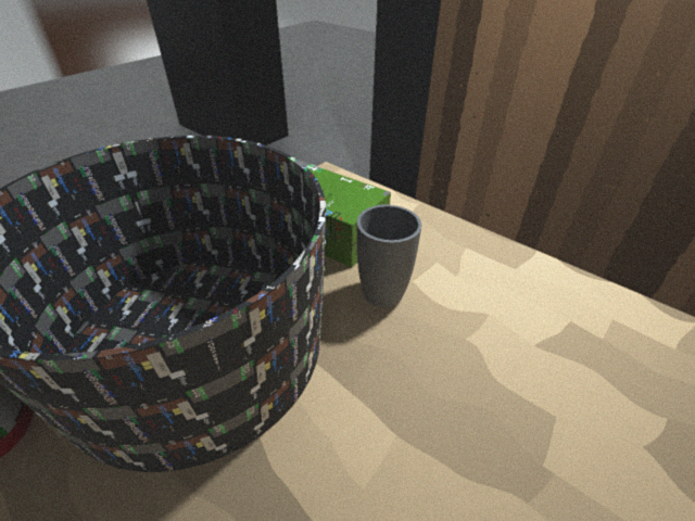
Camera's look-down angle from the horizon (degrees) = 41
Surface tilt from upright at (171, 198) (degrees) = 4
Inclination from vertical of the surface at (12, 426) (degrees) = 1
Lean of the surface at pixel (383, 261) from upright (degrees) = 1
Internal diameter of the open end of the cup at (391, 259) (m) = 0.054
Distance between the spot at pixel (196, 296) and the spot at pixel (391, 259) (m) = 0.211
